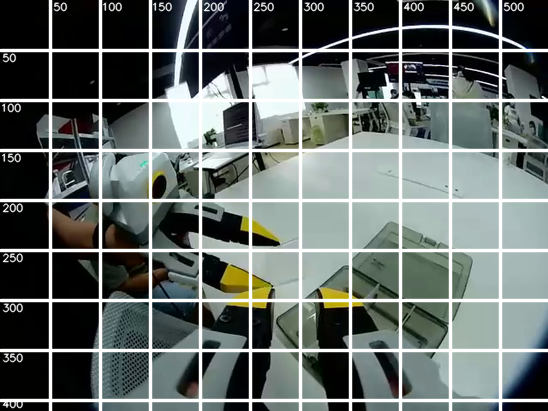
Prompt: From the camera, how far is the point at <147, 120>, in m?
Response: 2.967 m

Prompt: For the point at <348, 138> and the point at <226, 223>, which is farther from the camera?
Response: the point at <348, 138>

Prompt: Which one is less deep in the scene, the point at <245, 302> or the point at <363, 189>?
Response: the point at <245, 302>

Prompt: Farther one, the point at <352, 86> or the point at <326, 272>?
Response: the point at <352, 86>

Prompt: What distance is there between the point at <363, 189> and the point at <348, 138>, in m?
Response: 0.719 m

